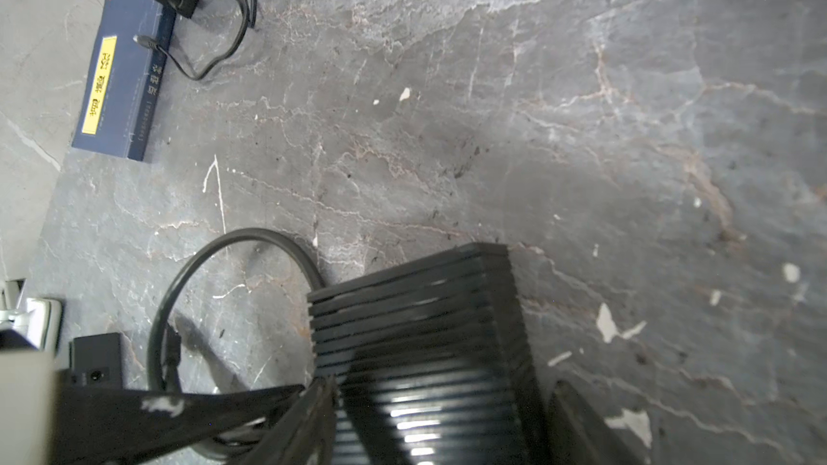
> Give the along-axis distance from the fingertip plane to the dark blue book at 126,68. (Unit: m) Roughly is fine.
0.26
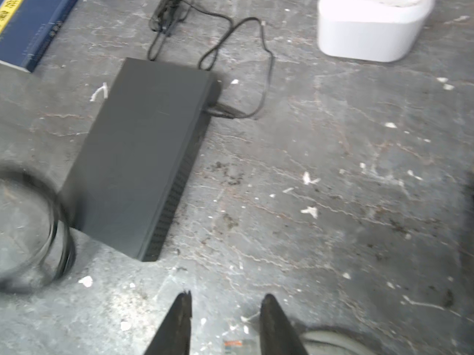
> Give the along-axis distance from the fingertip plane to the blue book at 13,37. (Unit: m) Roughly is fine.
0.32
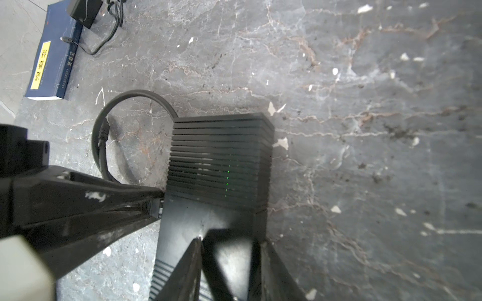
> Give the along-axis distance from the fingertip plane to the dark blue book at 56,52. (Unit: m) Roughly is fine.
0.29
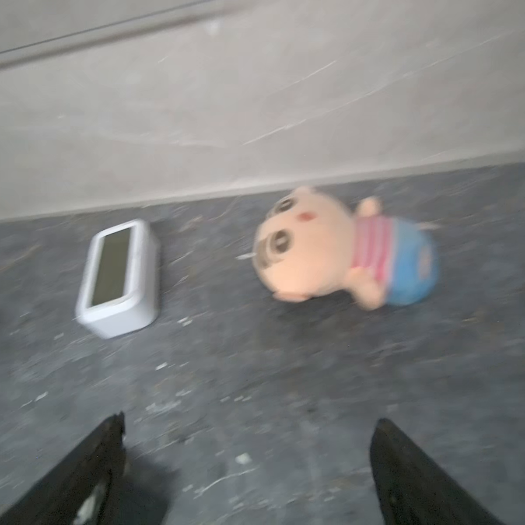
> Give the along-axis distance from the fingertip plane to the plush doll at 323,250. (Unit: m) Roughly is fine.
0.18
